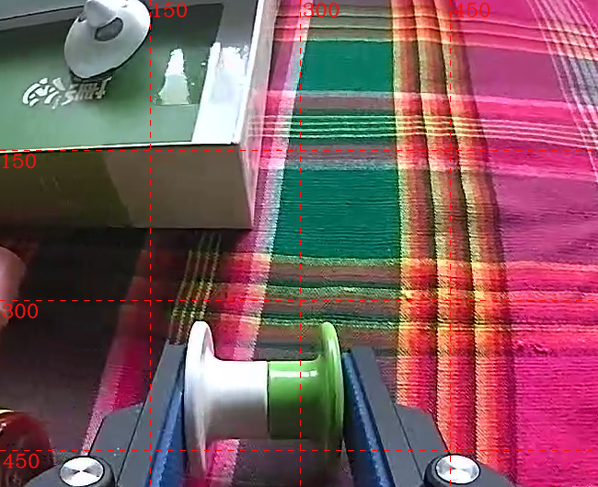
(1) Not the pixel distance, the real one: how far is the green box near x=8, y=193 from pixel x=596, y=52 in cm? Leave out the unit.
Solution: 24.1
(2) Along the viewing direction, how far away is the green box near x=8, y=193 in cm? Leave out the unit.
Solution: 15.5
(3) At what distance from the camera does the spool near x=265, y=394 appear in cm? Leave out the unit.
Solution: 10.6
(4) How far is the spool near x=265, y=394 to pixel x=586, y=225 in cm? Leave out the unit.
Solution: 11.6
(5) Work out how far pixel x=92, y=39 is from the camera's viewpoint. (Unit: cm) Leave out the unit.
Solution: 20.6
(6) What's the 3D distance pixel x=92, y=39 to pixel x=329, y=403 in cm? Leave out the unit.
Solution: 17.5
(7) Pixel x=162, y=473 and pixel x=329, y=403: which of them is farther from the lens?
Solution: pixel x=329, y=403
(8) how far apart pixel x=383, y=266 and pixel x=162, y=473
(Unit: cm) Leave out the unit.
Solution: 9.2
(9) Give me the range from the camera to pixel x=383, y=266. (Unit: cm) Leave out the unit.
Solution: 15.7
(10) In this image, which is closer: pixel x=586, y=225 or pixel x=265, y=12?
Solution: pixel x=586, y=225
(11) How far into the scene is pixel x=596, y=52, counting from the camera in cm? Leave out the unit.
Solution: 21.7
